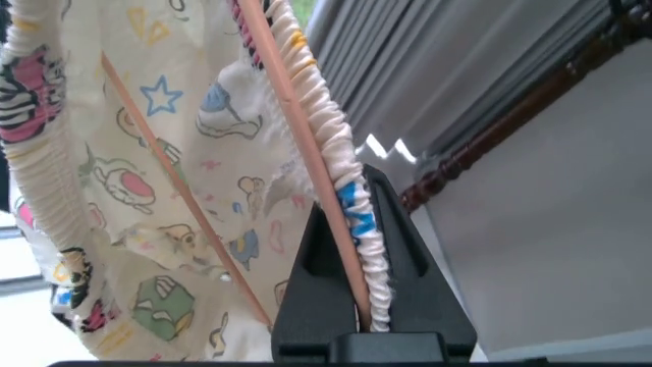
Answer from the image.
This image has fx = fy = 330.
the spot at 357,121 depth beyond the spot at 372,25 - 14.3 inches
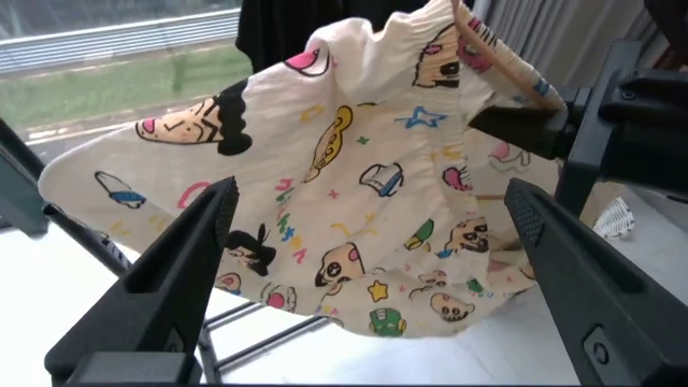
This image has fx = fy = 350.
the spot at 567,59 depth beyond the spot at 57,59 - 16.9 inches
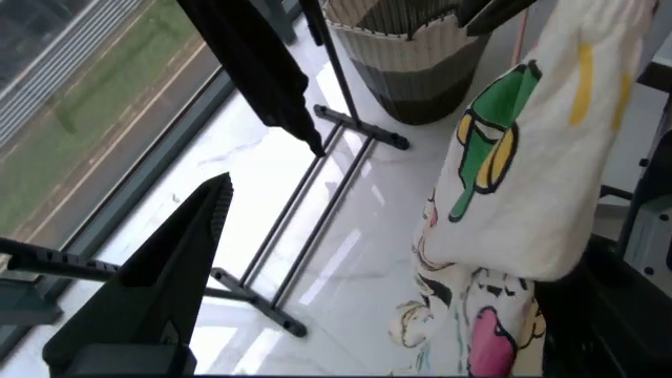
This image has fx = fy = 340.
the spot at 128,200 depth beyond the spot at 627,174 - 14.2 inches
